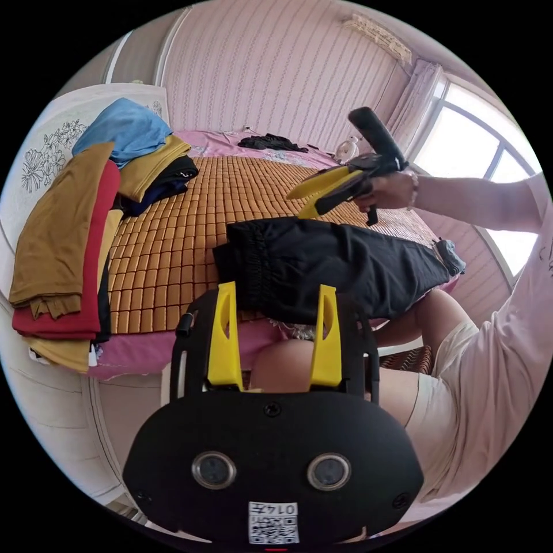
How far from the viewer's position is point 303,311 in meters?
0.335

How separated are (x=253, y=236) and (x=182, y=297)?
218 mm

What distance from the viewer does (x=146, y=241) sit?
372mm

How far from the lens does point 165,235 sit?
39.8 cm

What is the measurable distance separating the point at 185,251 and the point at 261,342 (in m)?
0.301

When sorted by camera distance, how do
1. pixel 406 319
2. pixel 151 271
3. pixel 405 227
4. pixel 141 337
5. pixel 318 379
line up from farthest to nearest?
pixel 405 227 → pixel 406 319 → pixel 151 271 → pixel 141 337 → pixel 318 379

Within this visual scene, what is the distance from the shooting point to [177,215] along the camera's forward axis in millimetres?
456

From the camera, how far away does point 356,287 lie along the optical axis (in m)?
0.421

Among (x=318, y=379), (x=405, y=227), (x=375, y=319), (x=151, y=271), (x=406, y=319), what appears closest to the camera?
(x=318, y=379)

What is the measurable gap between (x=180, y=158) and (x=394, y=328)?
133.8 cm

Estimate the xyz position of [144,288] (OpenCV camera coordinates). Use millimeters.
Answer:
(-310, 16, 303)

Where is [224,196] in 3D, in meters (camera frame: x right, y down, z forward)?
(-0.210, -0.336, 0.572)

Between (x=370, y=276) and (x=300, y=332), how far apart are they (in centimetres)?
28.3

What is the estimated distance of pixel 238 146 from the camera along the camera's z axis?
112.1 cm

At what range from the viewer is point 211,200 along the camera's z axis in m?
0.540

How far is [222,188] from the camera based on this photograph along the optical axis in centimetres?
61.0

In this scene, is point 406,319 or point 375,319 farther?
point 406,319

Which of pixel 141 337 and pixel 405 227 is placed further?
pixel 405 227

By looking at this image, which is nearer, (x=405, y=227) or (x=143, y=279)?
(x=143, y=279)

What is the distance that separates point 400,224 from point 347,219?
2.126 feet

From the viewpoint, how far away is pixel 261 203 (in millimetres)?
598

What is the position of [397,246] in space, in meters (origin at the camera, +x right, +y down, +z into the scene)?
(0.566, -0.169, 0.639)

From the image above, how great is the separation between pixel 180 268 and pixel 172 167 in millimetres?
405
